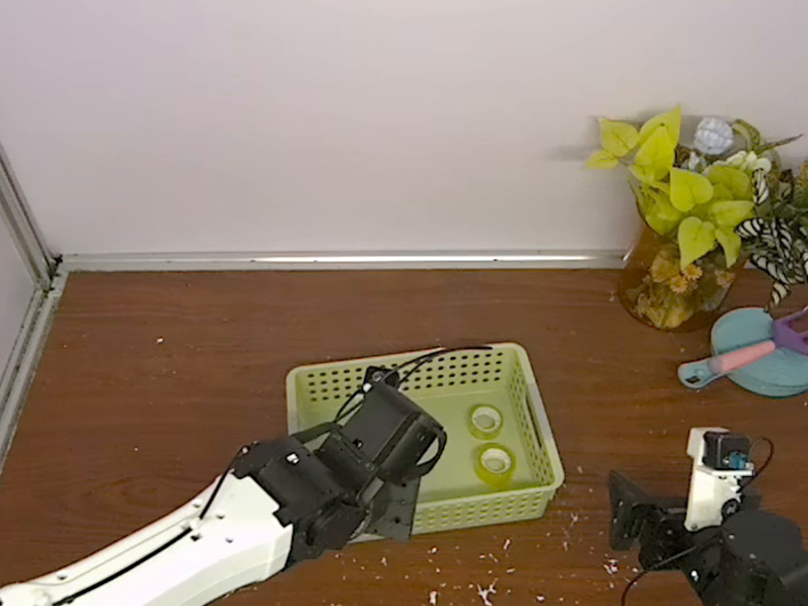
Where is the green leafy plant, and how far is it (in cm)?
(783, 223), 91.0 cm
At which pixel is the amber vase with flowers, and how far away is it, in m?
(671, 292), 1.099 m
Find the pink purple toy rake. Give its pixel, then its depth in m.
(785, 338), 1.133 m
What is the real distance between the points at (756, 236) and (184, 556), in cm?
72.9
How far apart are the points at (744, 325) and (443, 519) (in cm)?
52.9
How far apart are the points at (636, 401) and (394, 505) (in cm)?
47.3
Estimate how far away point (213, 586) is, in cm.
51.9
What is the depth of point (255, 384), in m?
1.106
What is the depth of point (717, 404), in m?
1.073
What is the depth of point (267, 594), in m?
0.920
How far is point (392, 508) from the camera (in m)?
0.738
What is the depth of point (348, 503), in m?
0.589
